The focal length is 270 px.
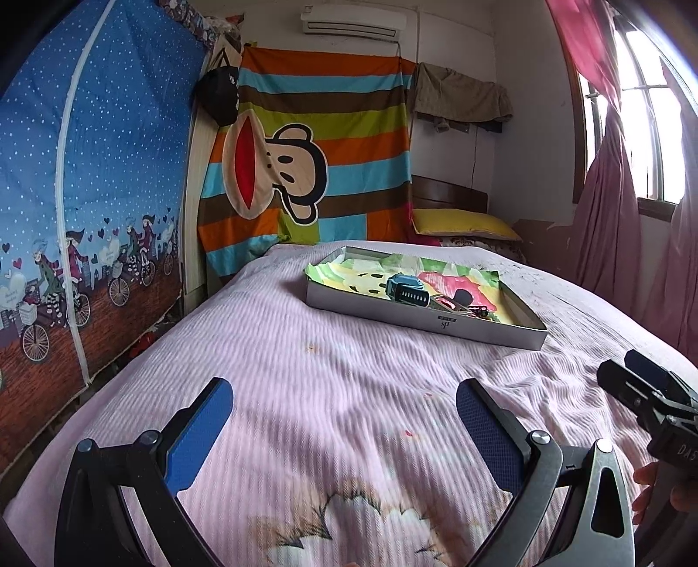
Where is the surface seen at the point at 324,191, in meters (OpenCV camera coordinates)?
(-0.125, -0.689, 1.548)

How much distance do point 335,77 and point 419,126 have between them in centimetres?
69.7

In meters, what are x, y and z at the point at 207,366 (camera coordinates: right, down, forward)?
(-0.100, 0.045, 0.174)

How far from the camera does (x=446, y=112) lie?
1.460 metres

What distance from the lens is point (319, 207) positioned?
154.8 cm

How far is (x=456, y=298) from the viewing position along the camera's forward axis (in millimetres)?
352

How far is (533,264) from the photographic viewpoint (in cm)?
130.1

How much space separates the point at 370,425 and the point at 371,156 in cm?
172.2

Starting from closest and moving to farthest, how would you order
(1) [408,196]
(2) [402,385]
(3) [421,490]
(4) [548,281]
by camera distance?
1. (3) [421,490]
2. (2) [402,385]
3. (4) [548,281]
4. (1) [408,196]

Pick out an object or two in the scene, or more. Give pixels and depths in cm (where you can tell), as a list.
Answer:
- pale pink ribbed bedspread (331,349): 24.8 cm
- blue dotted fabric wardrobe (87,175)
- striped cartoon-monkey cloth (305,162): 148.8 cm

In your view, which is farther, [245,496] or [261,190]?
[261,190]

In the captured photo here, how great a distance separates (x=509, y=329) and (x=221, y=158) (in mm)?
1568

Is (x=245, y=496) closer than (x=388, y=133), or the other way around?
(x=245, y=496)

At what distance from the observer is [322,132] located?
1492 millimetres

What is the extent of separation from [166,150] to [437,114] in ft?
5.567

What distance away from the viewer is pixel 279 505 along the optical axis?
3.95 inches

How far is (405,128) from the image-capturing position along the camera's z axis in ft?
4.776

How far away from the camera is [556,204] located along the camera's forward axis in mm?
1072
